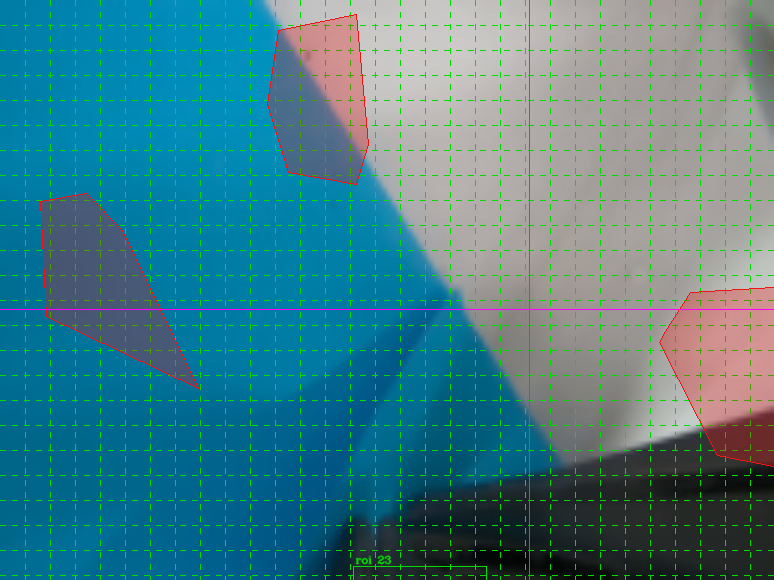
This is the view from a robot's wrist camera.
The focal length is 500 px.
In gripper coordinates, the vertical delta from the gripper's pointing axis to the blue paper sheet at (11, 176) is 2.6 inches up.
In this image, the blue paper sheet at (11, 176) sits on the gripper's left.
